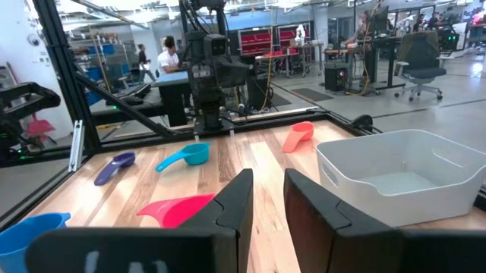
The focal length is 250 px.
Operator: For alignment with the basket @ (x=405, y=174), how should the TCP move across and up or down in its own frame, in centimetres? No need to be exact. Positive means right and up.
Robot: (28, -16)
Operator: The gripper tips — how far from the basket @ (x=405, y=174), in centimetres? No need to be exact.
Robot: 43
